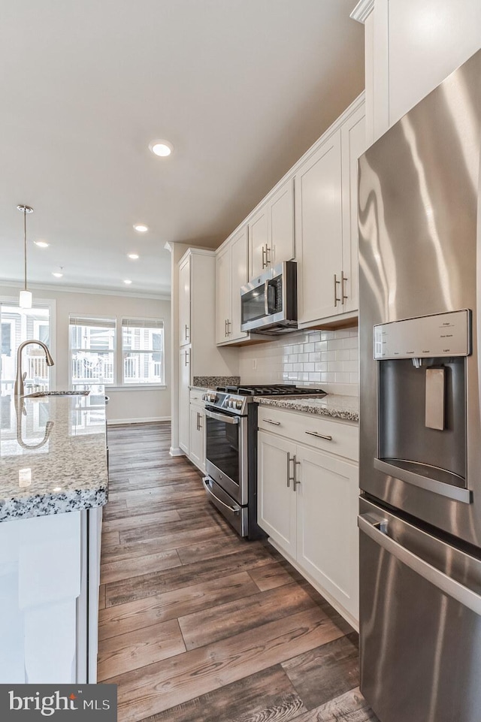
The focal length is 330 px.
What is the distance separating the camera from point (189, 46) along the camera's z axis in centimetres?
161

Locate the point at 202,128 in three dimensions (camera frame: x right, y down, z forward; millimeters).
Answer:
(-250, -1531, 2193)

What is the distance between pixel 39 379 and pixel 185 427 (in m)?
3.69

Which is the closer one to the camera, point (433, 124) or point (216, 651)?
point (433, 124)

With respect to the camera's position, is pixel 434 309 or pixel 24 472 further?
pixel 434 309

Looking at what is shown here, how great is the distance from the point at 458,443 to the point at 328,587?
3.43 ft

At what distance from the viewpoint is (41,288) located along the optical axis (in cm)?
599

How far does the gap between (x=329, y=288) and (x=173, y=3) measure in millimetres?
1433

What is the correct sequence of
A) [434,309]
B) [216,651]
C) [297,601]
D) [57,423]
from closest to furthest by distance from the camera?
1. [434,309]
2. [57,423]
3. [216,651]
4. [297,601]

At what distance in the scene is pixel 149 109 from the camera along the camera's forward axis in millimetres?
2008

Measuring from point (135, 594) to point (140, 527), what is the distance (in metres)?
0.68

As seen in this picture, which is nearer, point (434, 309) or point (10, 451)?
point (10, 451)

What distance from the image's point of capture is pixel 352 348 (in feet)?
6.99

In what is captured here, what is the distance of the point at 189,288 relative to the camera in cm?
368

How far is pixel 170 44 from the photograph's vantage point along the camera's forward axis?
1.60 metres

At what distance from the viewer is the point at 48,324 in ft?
19.7

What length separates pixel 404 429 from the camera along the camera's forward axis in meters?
0.93

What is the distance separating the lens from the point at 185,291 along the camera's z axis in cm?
385

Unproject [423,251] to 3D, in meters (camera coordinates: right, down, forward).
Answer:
(0.46, -0.27, 0.83)

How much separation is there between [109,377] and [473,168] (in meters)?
6.42

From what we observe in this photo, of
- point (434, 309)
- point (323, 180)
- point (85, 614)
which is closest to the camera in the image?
point (85, 614)

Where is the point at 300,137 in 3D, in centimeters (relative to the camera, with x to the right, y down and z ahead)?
(41, -153, 228)

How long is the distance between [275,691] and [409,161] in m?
1.71
